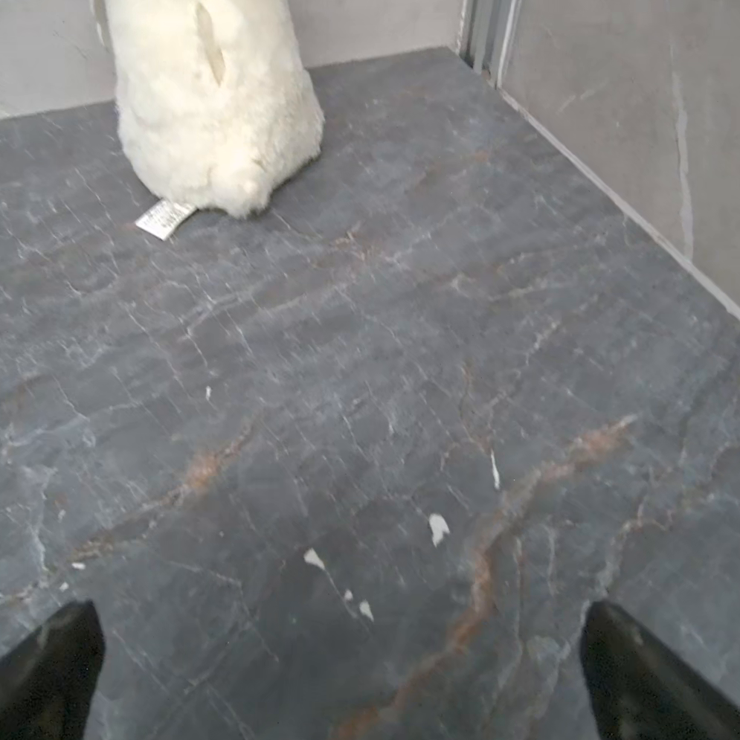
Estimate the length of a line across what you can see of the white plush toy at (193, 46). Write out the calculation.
Real size ≈ 9.6 cm
Opposite edges: (115, 63), (292, 26)
Size in the image = √((292 - 115)² + (63 - 26)²) = 181 px
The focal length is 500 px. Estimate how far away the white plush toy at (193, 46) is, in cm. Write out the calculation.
Depth = focal length × real size / size in the image = 500 × 9.6 / 181 = 26.5 cm
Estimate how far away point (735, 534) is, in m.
0.187
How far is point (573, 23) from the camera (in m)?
0.399
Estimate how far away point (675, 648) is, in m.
0.164
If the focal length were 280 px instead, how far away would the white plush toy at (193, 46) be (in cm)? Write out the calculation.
Depth = focal length × real size / size in the image = 280 × 9.6 / 181 = 14.9 cm
